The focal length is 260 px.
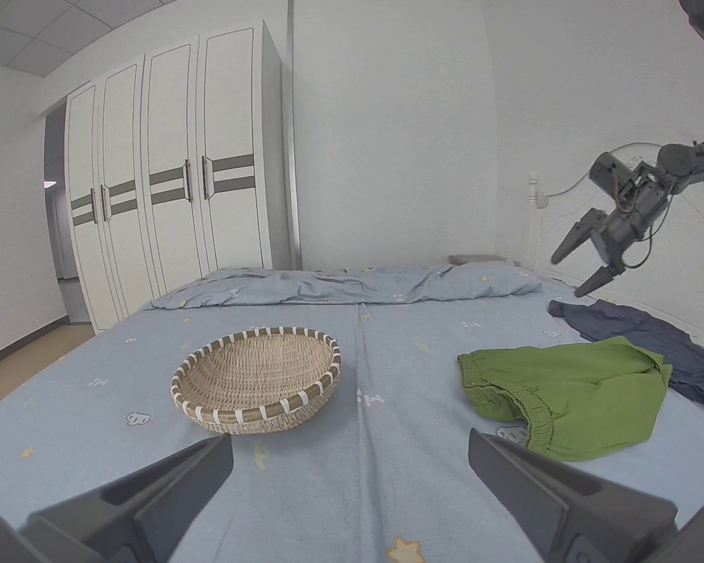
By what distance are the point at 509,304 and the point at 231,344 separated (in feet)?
2.87

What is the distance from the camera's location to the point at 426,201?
1.87 m

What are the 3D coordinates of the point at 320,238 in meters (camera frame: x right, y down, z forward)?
(-0.230, -0.315, 1.917)

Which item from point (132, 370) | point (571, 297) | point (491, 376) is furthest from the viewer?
point (571, 297)

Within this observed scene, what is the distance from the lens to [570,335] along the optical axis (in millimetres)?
577

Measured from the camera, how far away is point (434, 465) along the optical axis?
26.6 centimetres

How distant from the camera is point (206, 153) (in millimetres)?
1266

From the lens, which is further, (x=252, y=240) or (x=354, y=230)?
(x=354, y=230)

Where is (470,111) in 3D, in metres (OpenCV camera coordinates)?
(0.883, -1.307, 1.705)

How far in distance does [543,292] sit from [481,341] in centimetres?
63.6

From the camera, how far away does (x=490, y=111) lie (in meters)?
1.70

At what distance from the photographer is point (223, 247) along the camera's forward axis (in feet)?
4.57

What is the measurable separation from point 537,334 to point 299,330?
60.5 centimetres

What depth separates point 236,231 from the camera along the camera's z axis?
1375mm

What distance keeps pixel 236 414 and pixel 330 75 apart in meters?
2.16

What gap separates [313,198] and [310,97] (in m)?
0.75

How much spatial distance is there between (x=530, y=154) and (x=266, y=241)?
167.5cm

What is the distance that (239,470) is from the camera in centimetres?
25.6

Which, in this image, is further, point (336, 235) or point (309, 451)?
point (336, 235)

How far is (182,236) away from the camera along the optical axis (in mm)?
1362

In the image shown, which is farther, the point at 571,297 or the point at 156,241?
the point at 156,241

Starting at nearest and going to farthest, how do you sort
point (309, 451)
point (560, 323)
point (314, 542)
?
point (314, 542), point (309, 451), point (560, 323)

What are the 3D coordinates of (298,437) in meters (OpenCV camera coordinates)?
(-0.074, 0.212, 0.316)
